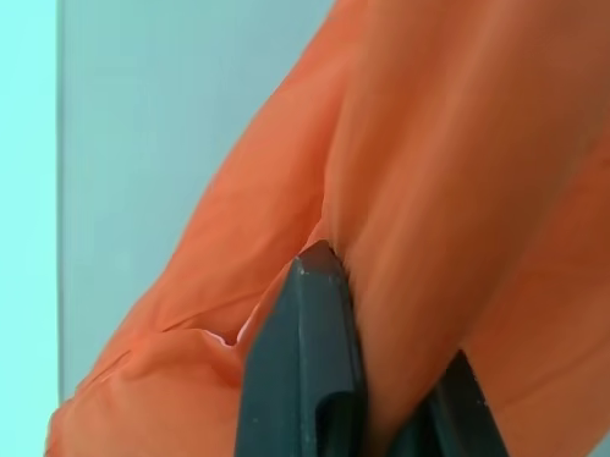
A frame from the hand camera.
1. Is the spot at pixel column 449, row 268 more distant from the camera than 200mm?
No.
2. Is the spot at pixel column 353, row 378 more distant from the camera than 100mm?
No.
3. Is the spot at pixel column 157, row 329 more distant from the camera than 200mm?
No.
